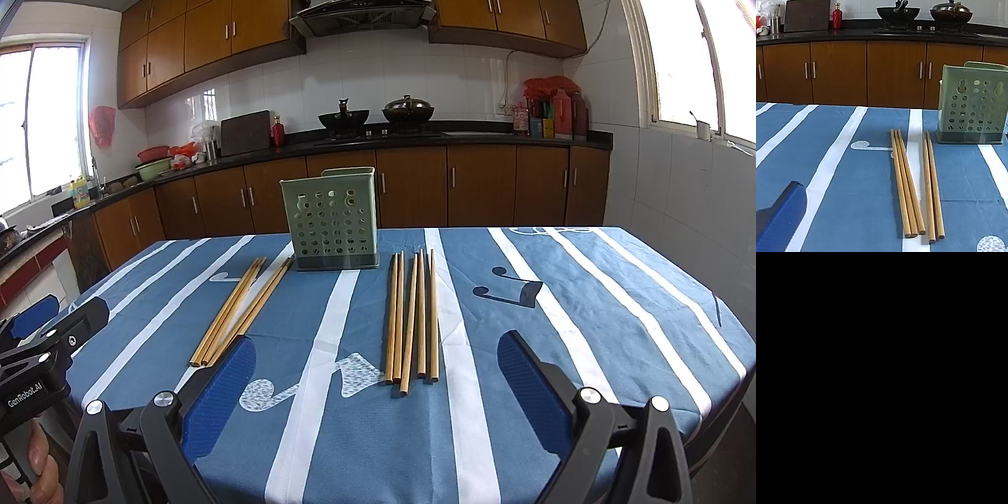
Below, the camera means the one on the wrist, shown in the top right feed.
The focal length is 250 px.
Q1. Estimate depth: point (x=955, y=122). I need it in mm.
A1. 423 millimeters

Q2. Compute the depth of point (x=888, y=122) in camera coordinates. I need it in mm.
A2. 527 millimeters

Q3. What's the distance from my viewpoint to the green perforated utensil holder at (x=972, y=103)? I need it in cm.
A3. 40.4 centimeters

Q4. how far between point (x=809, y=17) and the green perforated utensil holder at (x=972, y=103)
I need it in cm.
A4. 191.0 centimeters

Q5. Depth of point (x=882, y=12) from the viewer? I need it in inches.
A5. 63.5 inches

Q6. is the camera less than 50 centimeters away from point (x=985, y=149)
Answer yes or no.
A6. yes

